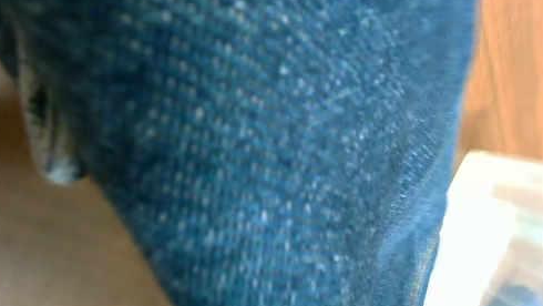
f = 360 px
Q1. Measure how far the spot at column 2, row 87 and the spot at column 512, row 142 are from each other.
(A) 15cm
(B) 9cm
(C) 43cm
(D) 26cm
A1. C

Q2. Measure how far the spot at column 26, row 273 and the spot at column 490, row 143 are from each other.
(A) 64cm
(B) 35cm
(C) 116cm
A2. B

Q3. Measure how far the spot at column 11, row 124 and the spot at column 104, row 243 are from each other.
(A) 2cm
(B) 4cm
A3. B

Q4. I need to know: is the spot at column 104, row 243 nearer the camera than the spot at column 11, row 124 is?
(A) No
(B) Yes
A4. A

Q5. is the spot at column 512, row 142 behind the spot at column 2, row 87 depth-wise
(A) Yes
(B) No
A5. A

